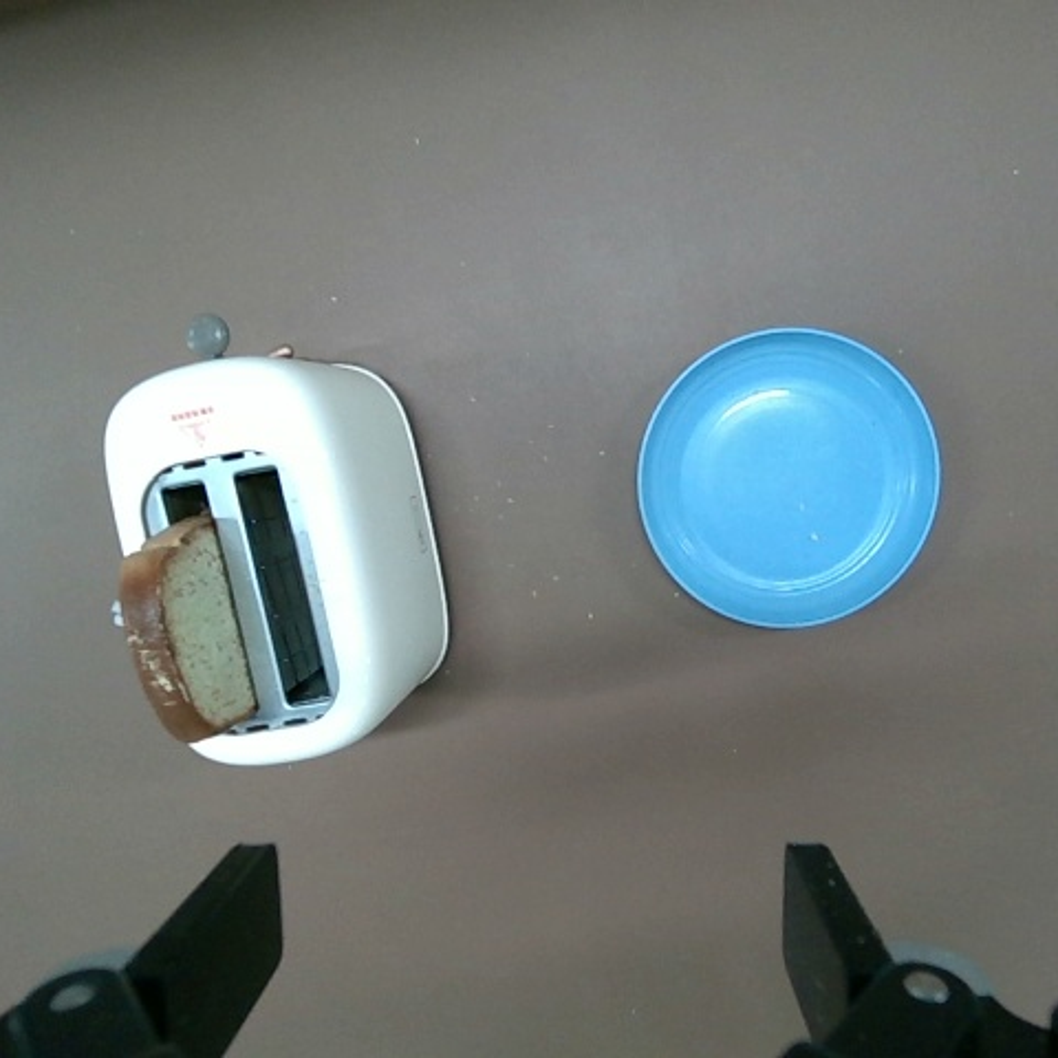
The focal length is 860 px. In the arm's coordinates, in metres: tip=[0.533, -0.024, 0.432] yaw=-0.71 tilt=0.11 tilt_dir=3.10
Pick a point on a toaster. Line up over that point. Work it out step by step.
Toaster: at (285, 554)
Where the gripper would land: (627, 528)
Gap right in the picture ≈ -0.192 m
Gap up in the picture ≈ 0.006 m (measured parallel to the ground, though from here the point appears below the landing spot)
Picture right, in the arm's axes = (cos(yaw), sin(yaw)) = (cos(-0.71), sin(-0.71)) = (0.758, -0.652)
Picture up, in the arm's axes = (-sin(yaw), cos(yaw)) = (0.652, 0.758)
Move = gap right × picture right + gap up × picture up = -0.192 × (0.758, -0.652) + 0.006 × (0.652, 0.758) = (-0.142, 0.130) m
New position = tip + move = (0.533, -0.024) + (-0.142, 0.130) = (0.391, 0.106) m
Length of the move = √((-0.142)² + 0.130²) = 0.193 m
Lined up before the move (within 0.02 m)? 0.193 ≥ 0.02, so no
